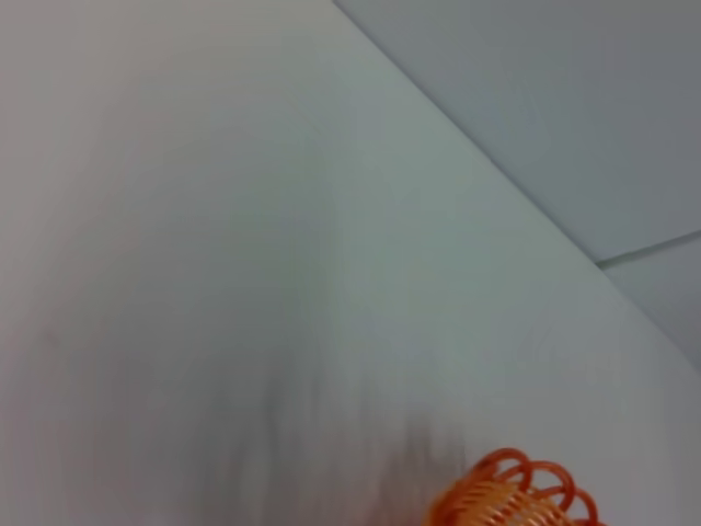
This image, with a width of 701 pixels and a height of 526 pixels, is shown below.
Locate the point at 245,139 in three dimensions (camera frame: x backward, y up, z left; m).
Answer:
(-0.249, 0.047, 0.036)

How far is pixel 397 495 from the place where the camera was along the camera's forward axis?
0.247 meters

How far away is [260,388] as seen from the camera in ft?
0.702

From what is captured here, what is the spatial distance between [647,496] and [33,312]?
414mm

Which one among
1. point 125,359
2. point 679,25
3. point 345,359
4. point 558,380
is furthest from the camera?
point 558,380

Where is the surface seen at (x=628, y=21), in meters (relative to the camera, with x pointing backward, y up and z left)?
(-0.333, 0.121, -0.141)

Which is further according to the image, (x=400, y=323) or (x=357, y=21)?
(x=357, y=21)

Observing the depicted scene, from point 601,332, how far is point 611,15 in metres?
0.229

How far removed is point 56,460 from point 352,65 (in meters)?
0.234

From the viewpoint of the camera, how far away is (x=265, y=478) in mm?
204

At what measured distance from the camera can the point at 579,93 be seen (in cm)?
37.4

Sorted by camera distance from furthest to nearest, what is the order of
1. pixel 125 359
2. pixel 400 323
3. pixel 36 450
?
pixel 400 323 > pixel 125 359 > pixel 36 450

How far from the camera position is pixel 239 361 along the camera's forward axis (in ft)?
0.693

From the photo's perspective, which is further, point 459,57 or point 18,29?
point 459,57

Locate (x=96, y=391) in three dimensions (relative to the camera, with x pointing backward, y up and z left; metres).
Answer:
(-0.172, -0.032, 0.063)

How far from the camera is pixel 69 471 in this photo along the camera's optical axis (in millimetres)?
161

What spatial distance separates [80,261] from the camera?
18.1 centimetres

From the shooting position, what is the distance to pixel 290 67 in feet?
0.942

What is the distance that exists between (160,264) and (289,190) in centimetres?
7.3

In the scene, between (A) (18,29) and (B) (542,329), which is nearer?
(A) (18,29)

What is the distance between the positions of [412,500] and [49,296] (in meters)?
0.153

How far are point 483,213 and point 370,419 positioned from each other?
17.9cm

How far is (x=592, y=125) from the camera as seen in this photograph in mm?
394
